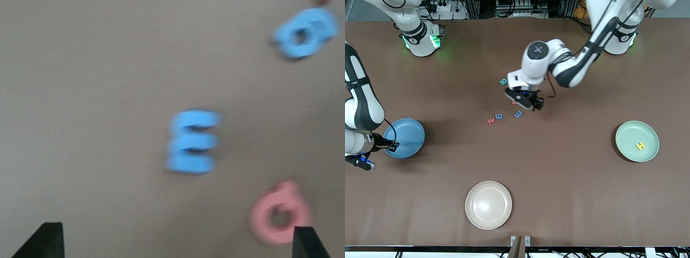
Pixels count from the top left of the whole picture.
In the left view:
Check which is nearer my gripper tips — the blue letter at column 194, row 142 or the pink letter at column 279, row 211.
=> The blue letter
